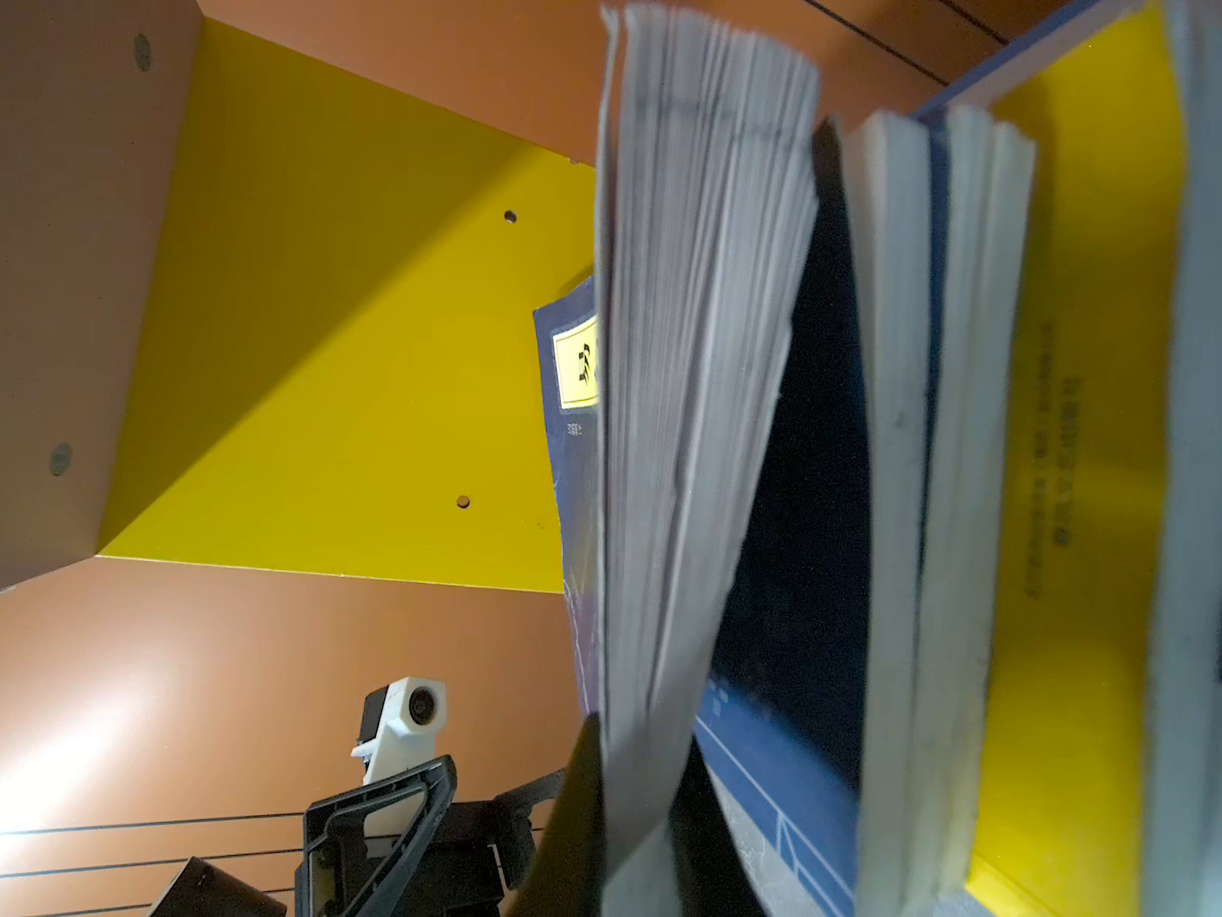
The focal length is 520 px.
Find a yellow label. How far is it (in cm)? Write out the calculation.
Pixel: (573, 341)
Edges: (574, 327), (579, 407)
Size in pixels = √((579 - 574)² + (407 - 327)²) = 80 px
True size ≈ 3.0 cm
Depth = focal length × true size / size in pixels = 520 × 3.0 / 80 = 19.5 cm
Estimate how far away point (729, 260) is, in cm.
6.6
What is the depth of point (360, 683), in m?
0.541
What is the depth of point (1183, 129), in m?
0.075
